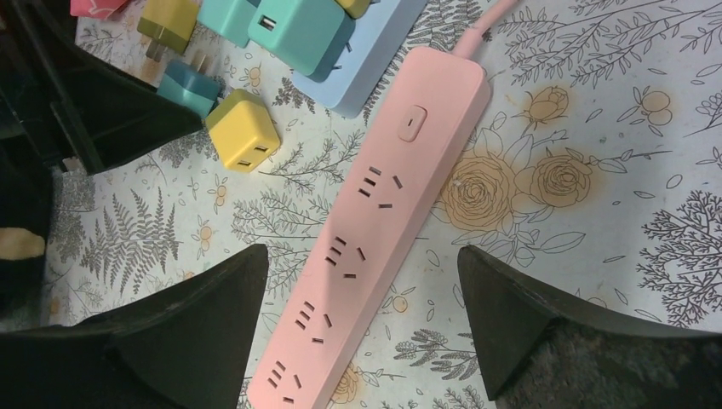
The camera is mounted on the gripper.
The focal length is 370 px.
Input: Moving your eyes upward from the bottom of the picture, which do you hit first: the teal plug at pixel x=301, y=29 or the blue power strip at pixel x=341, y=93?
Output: the blue power strip
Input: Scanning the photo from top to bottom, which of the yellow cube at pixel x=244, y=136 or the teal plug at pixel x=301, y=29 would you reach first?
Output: the teal plug
